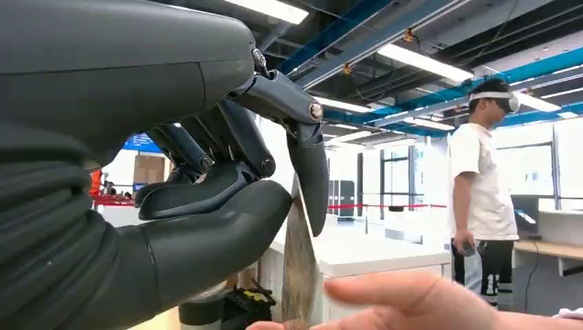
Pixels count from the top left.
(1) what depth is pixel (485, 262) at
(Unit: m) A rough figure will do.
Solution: about 1.48m
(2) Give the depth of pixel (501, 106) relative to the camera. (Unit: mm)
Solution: about 1645mm
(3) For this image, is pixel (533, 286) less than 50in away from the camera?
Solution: nope
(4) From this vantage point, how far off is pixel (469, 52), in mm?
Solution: about 3254mm
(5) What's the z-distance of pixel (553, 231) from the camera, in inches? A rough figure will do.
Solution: about 86in
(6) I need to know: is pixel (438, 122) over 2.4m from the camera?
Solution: yep
